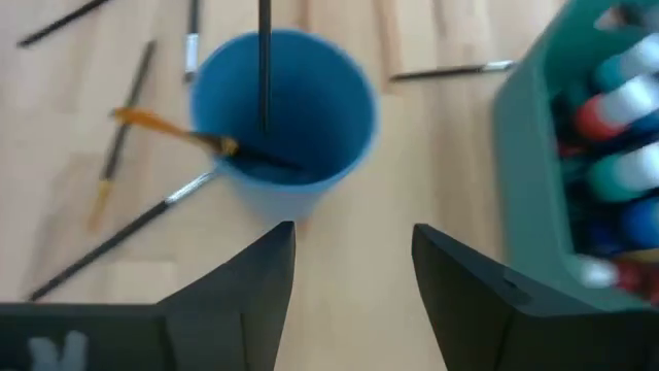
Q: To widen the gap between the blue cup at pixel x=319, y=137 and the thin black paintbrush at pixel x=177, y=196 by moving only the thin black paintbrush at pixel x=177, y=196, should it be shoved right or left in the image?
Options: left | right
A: left
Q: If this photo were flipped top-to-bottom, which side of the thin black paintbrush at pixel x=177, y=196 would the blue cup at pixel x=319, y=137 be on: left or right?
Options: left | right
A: right
